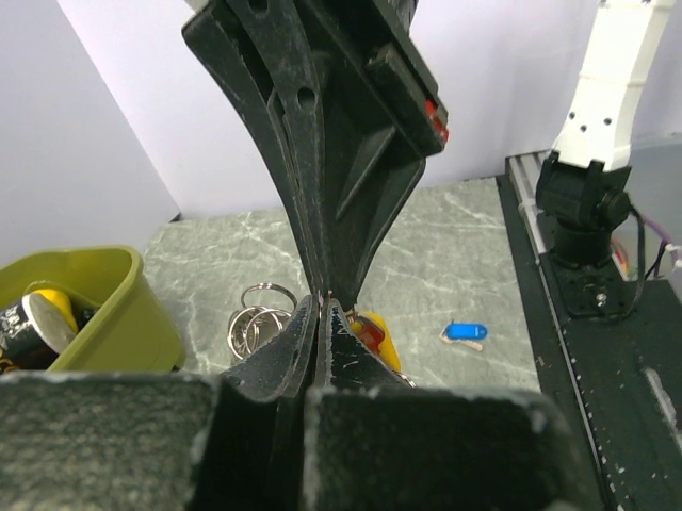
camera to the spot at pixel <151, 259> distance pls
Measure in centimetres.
About 83.2 centimetres from the camera.

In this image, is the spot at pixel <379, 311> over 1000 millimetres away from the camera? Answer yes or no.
No

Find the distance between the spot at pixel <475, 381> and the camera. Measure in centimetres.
Its depth is about 44.7 centimetres.

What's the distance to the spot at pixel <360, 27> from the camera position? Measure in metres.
It's about 0.155 metres away.

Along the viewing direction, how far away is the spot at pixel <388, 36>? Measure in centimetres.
The camera is 15.6 centimetres from the spot at pixel <388, 36>.

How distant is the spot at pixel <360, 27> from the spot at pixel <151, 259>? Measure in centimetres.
I get 78.3 centimetres.

